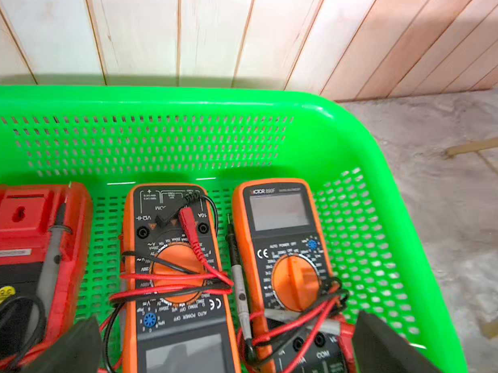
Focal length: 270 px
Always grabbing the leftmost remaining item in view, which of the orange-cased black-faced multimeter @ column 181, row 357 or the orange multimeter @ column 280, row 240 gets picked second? the orange multimeter
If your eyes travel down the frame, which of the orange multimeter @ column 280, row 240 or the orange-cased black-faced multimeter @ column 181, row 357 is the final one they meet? the orange-cased black-faced multimeter
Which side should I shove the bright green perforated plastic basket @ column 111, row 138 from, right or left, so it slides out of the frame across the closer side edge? right
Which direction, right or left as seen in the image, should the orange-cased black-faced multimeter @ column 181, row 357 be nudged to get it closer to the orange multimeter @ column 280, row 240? right
